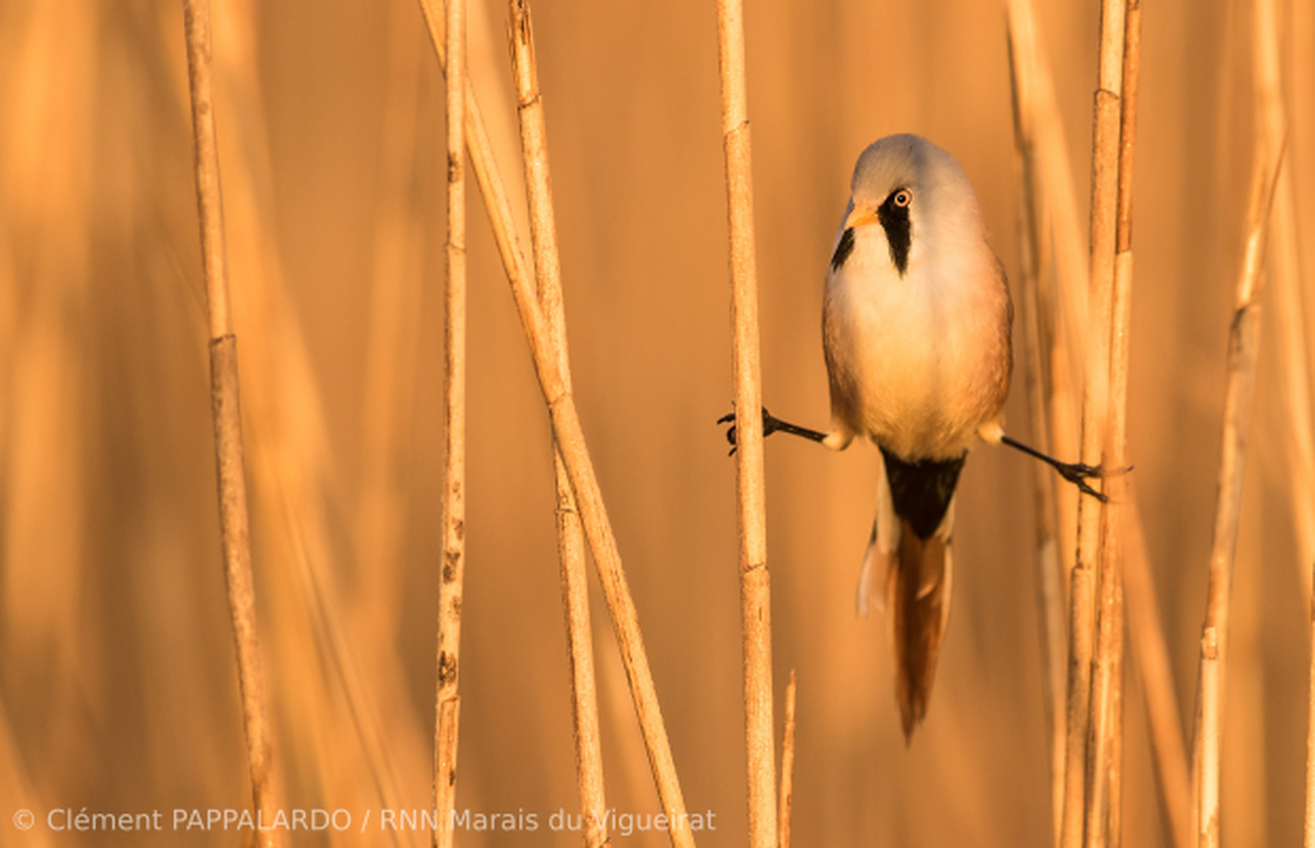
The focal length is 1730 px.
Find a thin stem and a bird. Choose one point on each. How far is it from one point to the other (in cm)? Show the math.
Thin stem: at (1040, 420), depth ≈ 42.7 cm
Bird: at (915, 380), depth ≈ 41.0 cm
Gap across the image ≈ 3.5 cm
Depth gap = 42.7 − 41.0 = 1.7 cm
Total distance = √(gap across the image² + depth gap²) = √(3.5² + 1.7²) = 3.9 cm
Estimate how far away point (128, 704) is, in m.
0.552
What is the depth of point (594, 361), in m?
0.579
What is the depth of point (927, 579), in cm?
46.1
